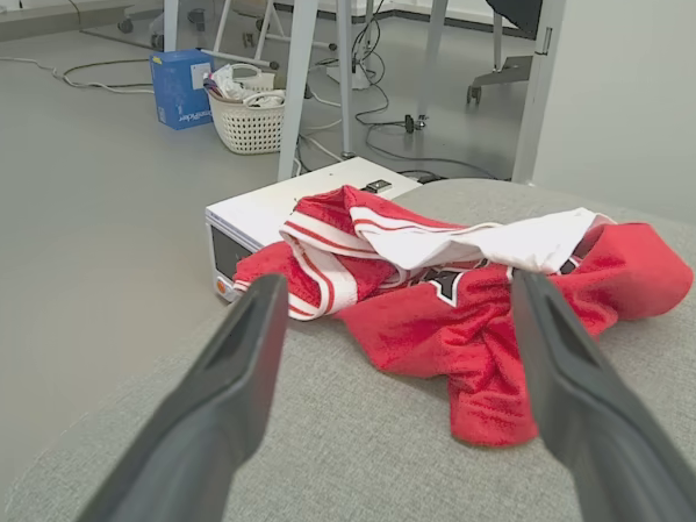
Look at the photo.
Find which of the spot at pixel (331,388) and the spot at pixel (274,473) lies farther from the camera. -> spot at pixel (331,388)
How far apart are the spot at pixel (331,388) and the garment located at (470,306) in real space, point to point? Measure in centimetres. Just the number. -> 8.6
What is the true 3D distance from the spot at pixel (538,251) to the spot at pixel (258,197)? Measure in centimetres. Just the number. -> 69.9
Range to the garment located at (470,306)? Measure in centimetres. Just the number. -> 28.6
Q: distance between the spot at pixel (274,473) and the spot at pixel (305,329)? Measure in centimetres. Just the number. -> 10.3
